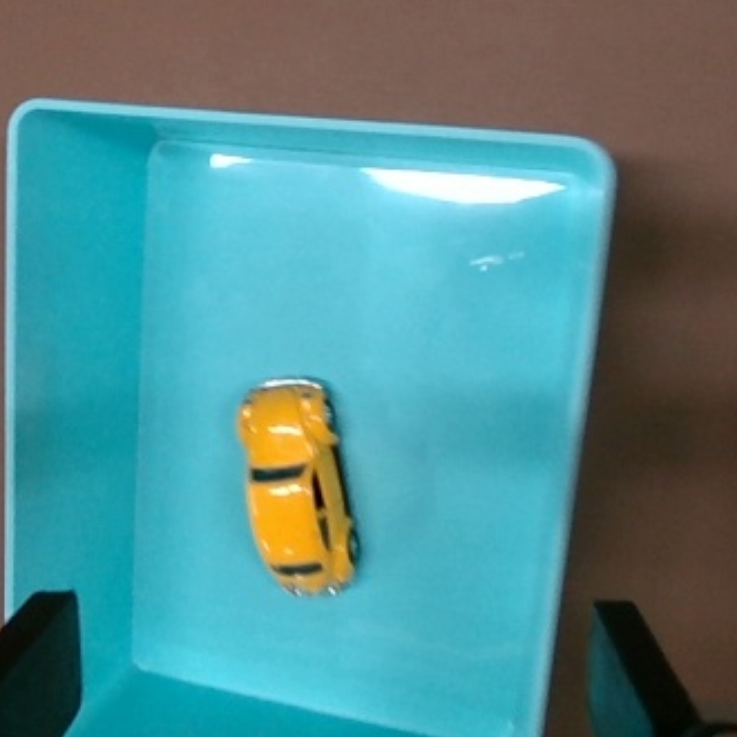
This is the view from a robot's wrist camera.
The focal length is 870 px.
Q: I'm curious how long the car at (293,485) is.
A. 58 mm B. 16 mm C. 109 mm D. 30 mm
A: C. 109 mm
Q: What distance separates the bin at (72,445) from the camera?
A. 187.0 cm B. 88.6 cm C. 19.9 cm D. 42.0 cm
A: D. 42.0 cm
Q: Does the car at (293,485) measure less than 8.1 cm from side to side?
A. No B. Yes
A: B. Yes
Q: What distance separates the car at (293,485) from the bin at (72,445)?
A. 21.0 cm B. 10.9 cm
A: B. 10.9 cm
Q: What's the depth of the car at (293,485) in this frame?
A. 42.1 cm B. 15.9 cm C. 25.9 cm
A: A. 42.1 cm
